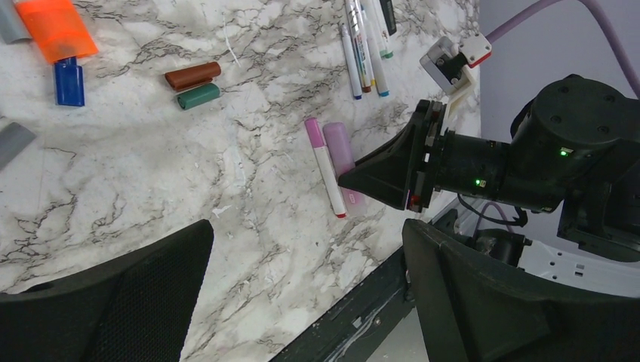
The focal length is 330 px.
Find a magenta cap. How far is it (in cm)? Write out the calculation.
Location: (312, 126)
Edges: (309, 118), (319, 146)
Apparent size = √((319 − 309)² + (146 − 118)²) = 30 px
Real size ≈ 3.1 cm
Distance = focal length × real size ÷ apparent size = 330 × 3.1 ÷ 30 = 34.1 cm
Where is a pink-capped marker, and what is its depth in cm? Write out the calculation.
Location: (321, 151)
Edges: (310, 118), (343, 217)
Apparent size = √((343 − 310)² + (217 − 118)²) = 104 px
Real size ≈ 12.1 cm
Distance = focal length × real size ÷ apparent size = 330 × 12.1 ÷ 104 = 38.4 cm
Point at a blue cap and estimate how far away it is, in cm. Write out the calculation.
Location: (67, 72)
Edges: (67, 58), (70, 106)
Apparent size = √((70 − 67)² + (106 − 58)²) = 48 px
Real size ≈ 2.7 cm
Distance = focal length × real size ÷ apparent size = 330 × 2.7 ÷ 48 = 18.6 cm
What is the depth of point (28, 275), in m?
0.193
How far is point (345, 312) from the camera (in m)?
0.426
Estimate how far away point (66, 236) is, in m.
0.204
